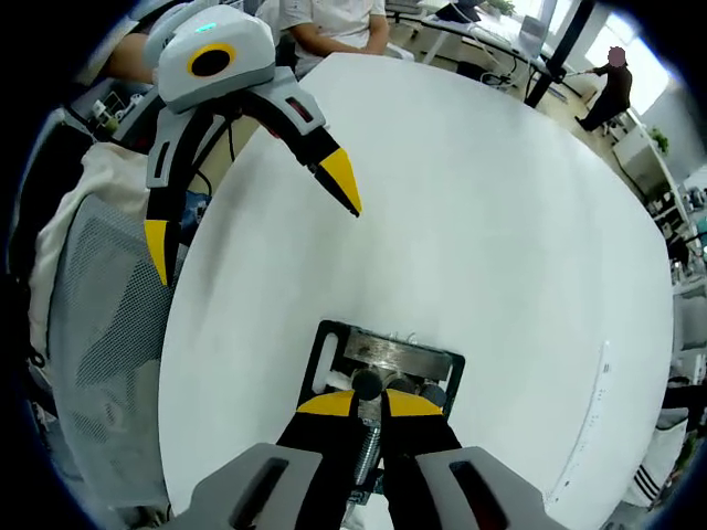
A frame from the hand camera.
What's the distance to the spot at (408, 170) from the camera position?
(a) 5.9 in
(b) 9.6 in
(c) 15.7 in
(b)
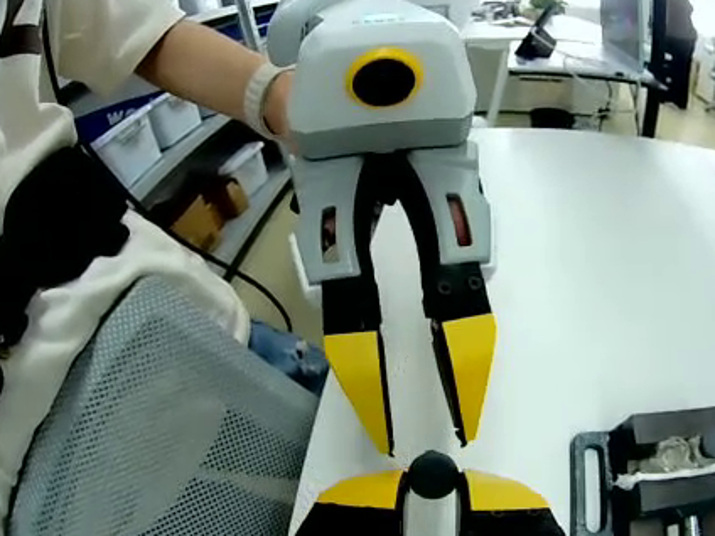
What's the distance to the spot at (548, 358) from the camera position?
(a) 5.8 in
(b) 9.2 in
(b)
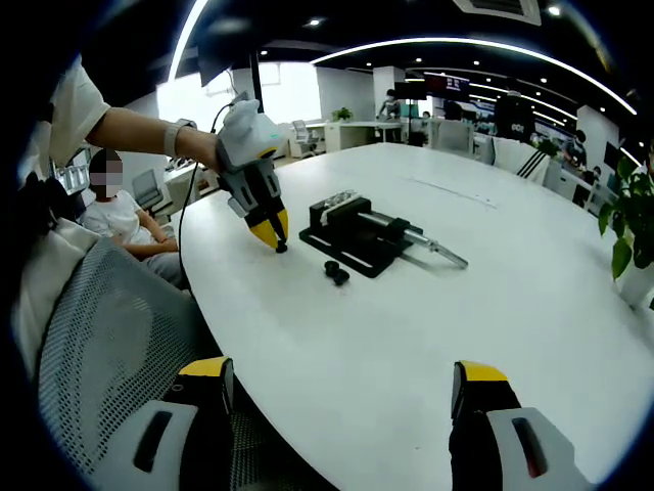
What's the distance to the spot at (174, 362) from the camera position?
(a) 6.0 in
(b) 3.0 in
(a)
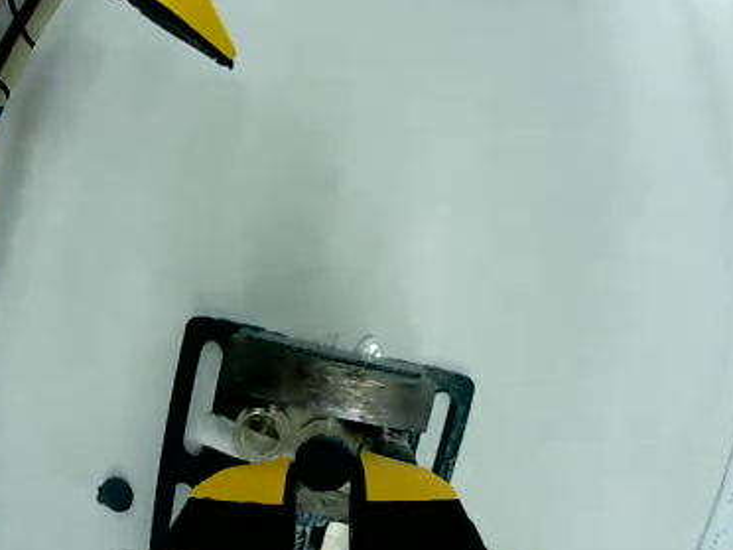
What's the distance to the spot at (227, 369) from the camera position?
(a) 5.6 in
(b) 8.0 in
(a)
